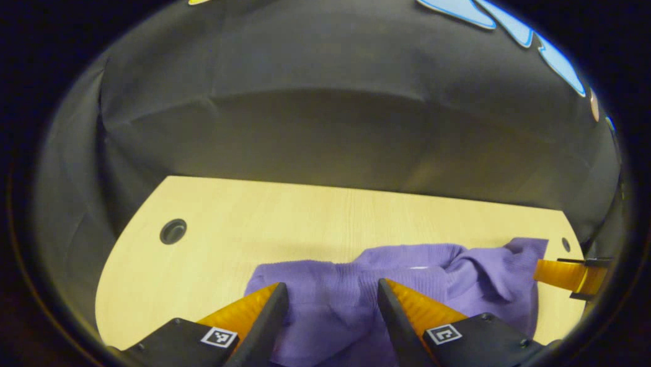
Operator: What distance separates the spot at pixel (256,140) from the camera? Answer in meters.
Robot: Approximately 0.292 m.
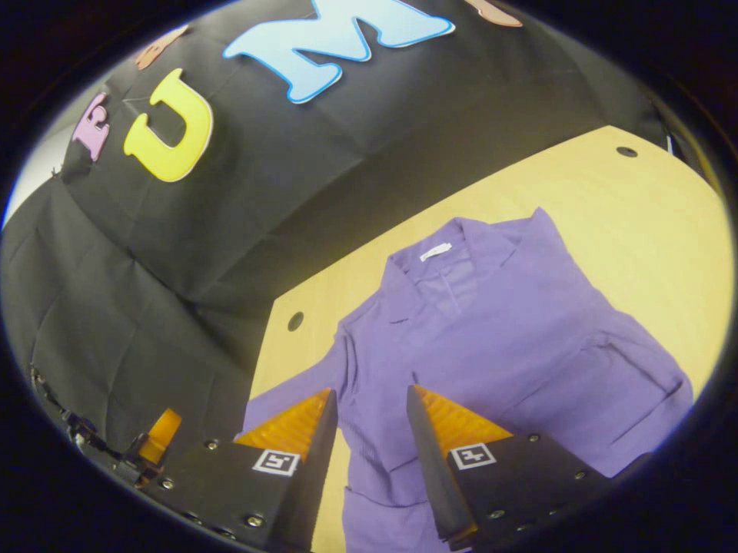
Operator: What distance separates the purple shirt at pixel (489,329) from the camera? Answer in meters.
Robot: Approximately 0.256 m.
